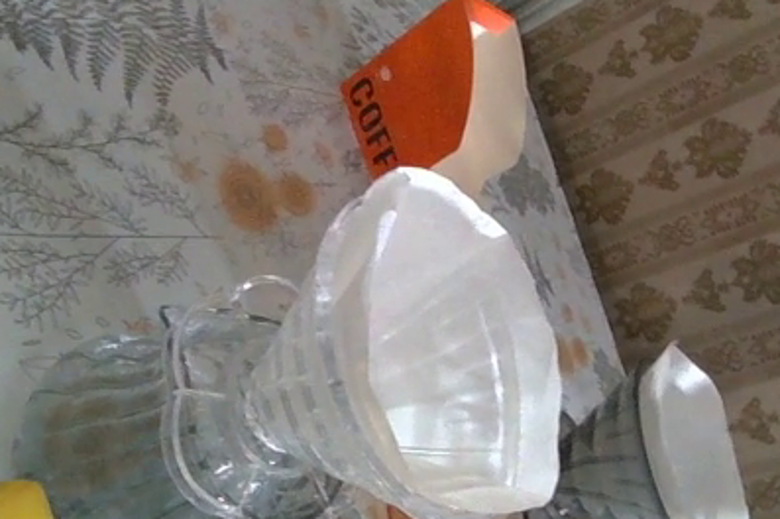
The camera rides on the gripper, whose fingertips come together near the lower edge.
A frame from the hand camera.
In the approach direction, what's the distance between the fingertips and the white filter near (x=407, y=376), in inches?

6.1 in or so.

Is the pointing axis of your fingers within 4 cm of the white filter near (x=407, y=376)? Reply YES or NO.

NO.

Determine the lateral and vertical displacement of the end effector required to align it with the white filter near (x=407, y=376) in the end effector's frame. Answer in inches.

Go 0.2 in left and 3.7 in down.

